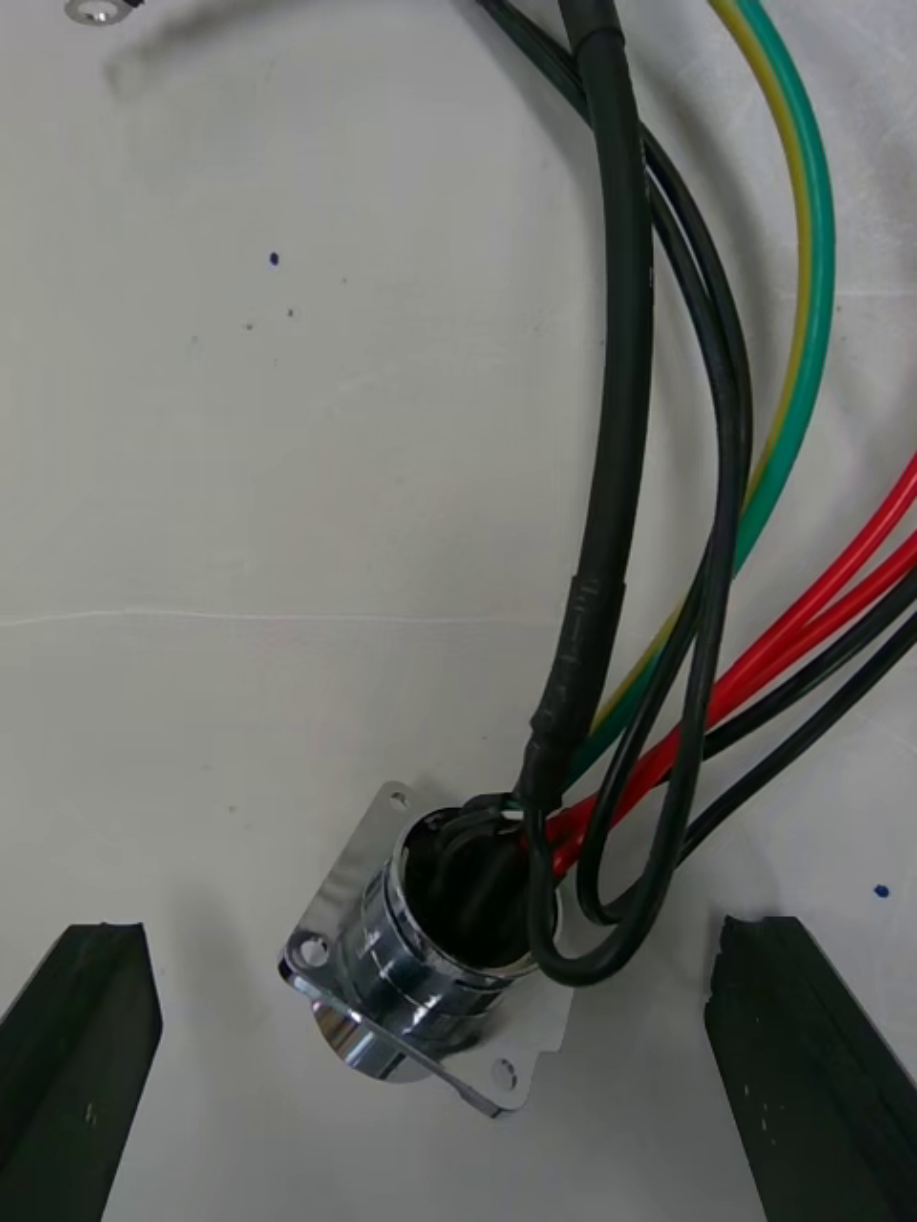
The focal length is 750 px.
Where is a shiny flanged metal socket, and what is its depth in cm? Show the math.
Location: (371, 978)
Opposite edges: (334, 865), (516, 1106)
Span in pixels = sqrt((516 - 334)^2 + (1106 - 865)^2) = 302 px
True span: about 3.8 cm
Depth = focal length * true span / span in pixels = 750 * 3.8 / 302 = 9.4 cm
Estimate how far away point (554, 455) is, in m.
0.106
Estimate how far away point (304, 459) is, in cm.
11.8
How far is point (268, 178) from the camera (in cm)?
11.5
